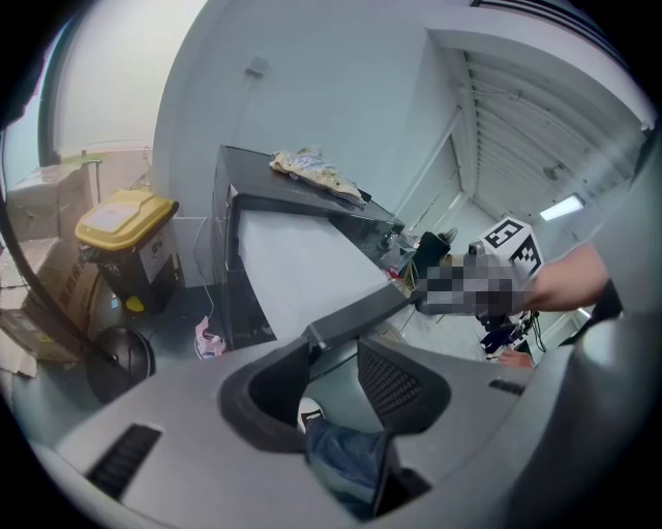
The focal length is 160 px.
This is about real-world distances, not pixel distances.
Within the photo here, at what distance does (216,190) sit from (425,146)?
82.31 inches

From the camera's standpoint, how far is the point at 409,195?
6.081 ft

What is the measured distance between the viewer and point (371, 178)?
131.1 cm

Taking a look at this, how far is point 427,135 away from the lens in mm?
1279

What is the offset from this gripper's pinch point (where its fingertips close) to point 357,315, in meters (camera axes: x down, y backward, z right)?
(-0.010, -0.014, 0.013)

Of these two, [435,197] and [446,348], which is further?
[435,197]

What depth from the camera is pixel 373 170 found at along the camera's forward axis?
49.53 inches

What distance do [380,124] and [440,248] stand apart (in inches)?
89.89

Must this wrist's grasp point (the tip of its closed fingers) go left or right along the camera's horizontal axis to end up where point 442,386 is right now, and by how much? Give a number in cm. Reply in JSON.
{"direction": "right", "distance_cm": 3.3}

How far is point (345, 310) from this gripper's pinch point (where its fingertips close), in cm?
2.2

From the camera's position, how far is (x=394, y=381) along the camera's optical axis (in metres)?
0.065

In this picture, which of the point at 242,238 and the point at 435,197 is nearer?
the point at 242,238

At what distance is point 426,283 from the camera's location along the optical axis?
232 millimetres

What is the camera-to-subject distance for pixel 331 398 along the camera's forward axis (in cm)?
67.9

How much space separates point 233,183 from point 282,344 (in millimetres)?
234

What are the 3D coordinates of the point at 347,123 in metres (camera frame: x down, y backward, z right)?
(-0.924, -0.812, 0.098)

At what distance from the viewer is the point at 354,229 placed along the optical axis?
0.369 metres

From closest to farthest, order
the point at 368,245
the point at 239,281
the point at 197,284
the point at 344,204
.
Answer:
the point at 239,281
the point at 344,204
the point at 368,245
the point at 197,284

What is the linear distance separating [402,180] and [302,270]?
1.971 m

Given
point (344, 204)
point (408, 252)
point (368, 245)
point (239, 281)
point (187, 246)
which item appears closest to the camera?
point (239, 281)

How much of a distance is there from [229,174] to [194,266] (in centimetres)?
79.4

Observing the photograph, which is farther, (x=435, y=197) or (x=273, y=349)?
(x=435, y=197)

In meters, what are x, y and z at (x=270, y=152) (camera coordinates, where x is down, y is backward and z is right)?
(-0.619, -0.718, -0.340)

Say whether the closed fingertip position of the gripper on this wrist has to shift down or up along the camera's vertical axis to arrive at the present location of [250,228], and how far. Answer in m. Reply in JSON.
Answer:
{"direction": "up", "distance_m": 0.100}

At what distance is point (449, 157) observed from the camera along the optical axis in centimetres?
215.9

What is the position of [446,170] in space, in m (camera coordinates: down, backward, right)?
(-1.872, -2.430, 2.292)

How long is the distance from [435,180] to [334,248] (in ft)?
11.239
